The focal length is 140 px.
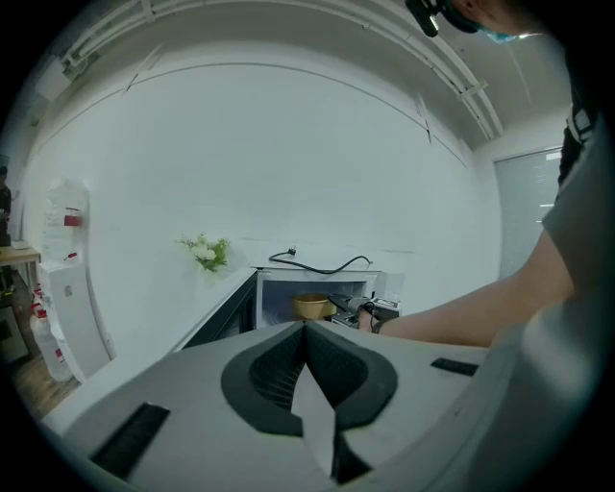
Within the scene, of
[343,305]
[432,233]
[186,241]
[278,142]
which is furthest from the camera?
[432,233]

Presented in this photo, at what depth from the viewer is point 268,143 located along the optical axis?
0.624 m

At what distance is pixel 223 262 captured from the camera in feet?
1.841

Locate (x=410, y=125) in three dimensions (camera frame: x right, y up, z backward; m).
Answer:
(0.875, 1.031, -0.875)

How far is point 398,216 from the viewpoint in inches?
32.15

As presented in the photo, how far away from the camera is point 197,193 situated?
1.826 ft

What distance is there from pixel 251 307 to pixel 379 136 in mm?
1158

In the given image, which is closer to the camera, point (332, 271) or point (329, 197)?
point (332, 271)

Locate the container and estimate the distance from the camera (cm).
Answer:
(311, 307), 38.3 cm

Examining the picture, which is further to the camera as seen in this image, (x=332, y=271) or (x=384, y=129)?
(x=384, y=129)

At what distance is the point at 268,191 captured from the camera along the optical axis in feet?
2.081

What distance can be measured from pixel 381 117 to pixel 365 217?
82.2 centimetres

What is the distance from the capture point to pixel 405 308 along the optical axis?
2.826 ft

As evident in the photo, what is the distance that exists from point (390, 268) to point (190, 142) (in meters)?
1.317

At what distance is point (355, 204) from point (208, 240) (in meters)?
0.722

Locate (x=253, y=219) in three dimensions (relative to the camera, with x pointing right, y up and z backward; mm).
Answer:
(-249, 116, -622)

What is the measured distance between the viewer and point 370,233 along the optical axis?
0.764 meters

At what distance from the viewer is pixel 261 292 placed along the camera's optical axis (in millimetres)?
337
